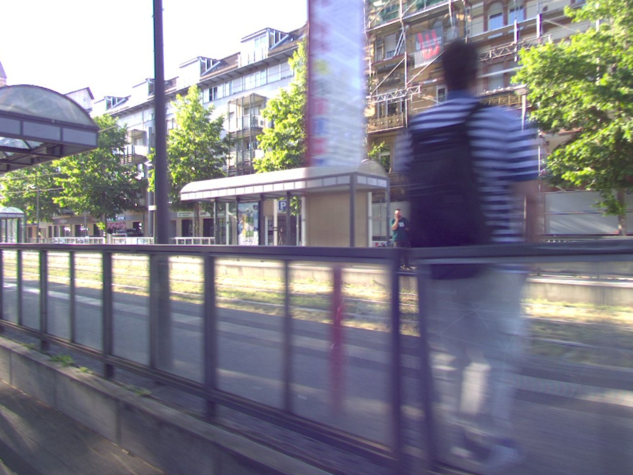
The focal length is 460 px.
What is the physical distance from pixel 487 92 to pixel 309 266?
13.1 metres

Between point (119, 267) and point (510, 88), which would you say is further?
point (119, 267)

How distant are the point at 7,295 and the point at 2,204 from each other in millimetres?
54698

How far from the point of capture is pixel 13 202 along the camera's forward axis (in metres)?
53.1

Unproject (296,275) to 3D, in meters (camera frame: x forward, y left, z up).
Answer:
(13.55, 0.60, -1.08)

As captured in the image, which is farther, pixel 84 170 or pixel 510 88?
pixel 84 170

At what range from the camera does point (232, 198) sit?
18786 millimetres

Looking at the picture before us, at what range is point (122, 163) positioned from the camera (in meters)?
52.5

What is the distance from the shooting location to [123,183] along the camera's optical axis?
44382 mm

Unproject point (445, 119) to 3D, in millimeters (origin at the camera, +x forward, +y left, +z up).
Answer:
(1849, -509, 454)

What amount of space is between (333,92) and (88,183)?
48016 mm

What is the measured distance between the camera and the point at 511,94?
5.56 ft

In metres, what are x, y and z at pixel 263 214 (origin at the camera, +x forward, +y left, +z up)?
(17.64, 2.06, 0.86)

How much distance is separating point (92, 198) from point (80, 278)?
35.1m

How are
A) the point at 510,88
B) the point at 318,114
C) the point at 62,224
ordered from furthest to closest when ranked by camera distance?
1. the point at 62,224
2. the point at 318,114
3. the point at 510,88

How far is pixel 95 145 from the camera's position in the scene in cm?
714

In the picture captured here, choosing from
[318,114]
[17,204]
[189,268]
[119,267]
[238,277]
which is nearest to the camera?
[318,114]

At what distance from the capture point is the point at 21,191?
5522 cm

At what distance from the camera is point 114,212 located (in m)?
46.4

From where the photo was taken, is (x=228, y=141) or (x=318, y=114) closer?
(x=318, y=114)

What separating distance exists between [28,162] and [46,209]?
169 feet

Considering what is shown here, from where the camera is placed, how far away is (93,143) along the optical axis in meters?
7.17

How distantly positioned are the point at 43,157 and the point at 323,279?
24.3 feet
